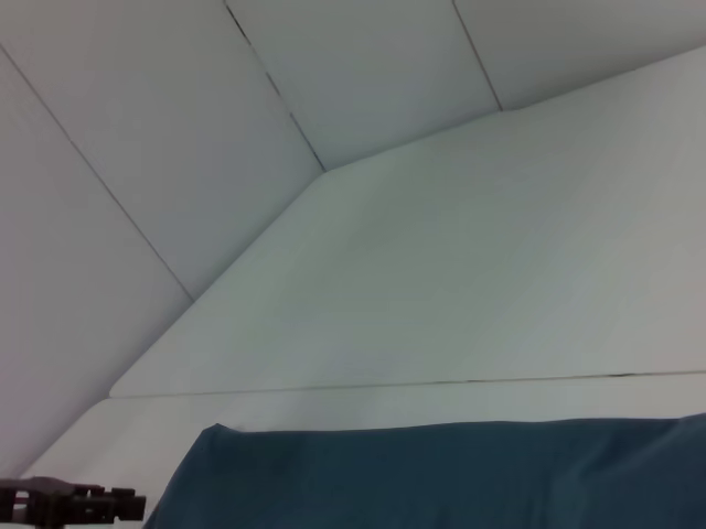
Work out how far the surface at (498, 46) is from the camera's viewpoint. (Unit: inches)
39.1 inches
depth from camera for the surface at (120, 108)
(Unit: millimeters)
1041 millimeters
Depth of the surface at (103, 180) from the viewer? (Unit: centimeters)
100.0 centimeters
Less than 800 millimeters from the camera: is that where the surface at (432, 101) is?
no
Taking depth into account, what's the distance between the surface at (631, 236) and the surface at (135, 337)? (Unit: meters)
0.725 meters
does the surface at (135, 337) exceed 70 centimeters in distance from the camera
yes
